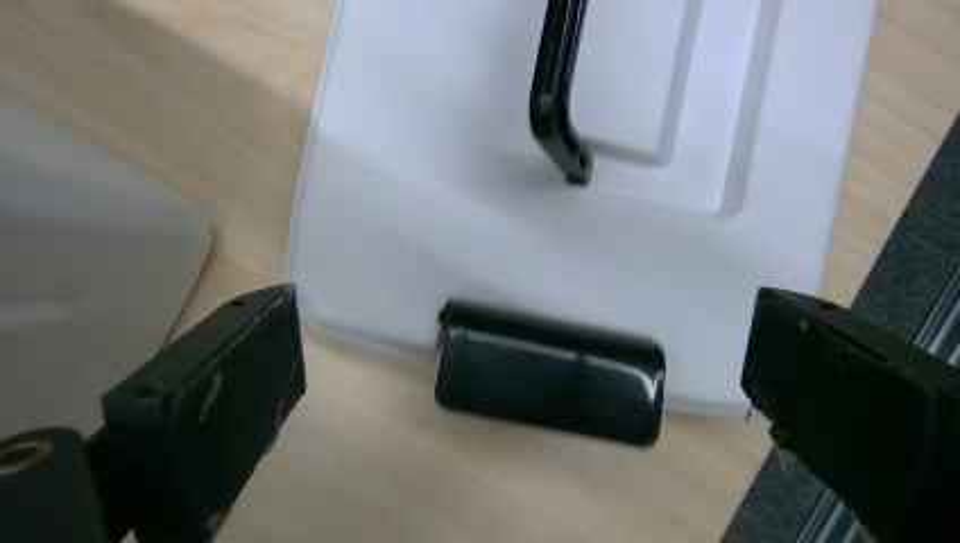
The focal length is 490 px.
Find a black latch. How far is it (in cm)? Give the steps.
Location: (549, 372)
Opposite edges: (439, 352), (661, 396)
Apparent size = √((661 - 439)² + (396 - 352)²) = 226 px
True size ≈ 6.6 cm
Depth = focal length · true size / apparent size = 490 · 6.6 / 226 = 14.3 cm
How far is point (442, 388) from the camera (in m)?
0.14
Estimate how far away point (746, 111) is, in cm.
16.5
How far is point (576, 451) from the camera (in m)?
0.18
